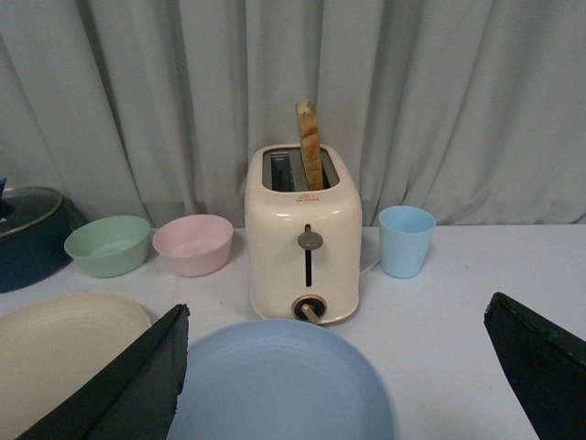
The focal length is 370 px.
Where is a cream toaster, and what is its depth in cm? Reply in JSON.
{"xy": [304, 233], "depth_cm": 35.3}
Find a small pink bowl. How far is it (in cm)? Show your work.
Location: (194, 243)
Edge pixels: (154, 245), (230, 245)
Apparent size = 230 - 154 = 76 px
True size ≈ 11.3 cm
Depth = focal length * true size / apparent size = 370 * 11.3 / 76 = 55.0 cm
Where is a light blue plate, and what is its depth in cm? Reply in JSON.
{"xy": [281, 379], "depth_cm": 37.0}
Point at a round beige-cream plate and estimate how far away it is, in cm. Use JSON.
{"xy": [58, 341], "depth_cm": 42.0}
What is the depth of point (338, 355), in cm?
38.1
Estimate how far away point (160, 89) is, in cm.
48.0
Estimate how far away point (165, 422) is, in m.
0.087
